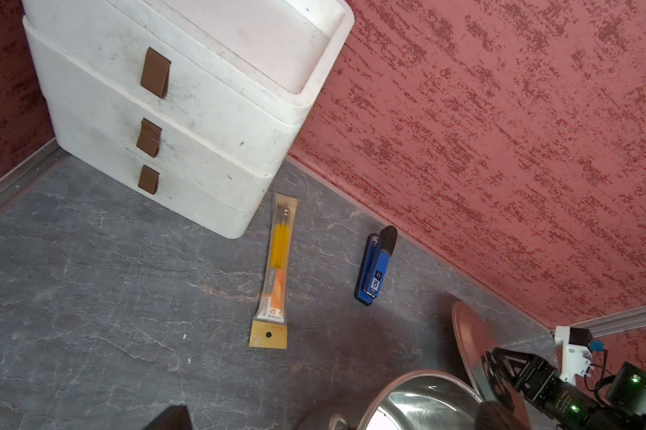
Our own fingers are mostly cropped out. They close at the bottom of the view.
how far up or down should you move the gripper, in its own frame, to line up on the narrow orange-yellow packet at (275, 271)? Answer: down 6.0 inches
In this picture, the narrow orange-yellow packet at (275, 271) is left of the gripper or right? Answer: left
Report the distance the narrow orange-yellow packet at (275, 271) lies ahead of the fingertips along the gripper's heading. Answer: about 13.3 inches
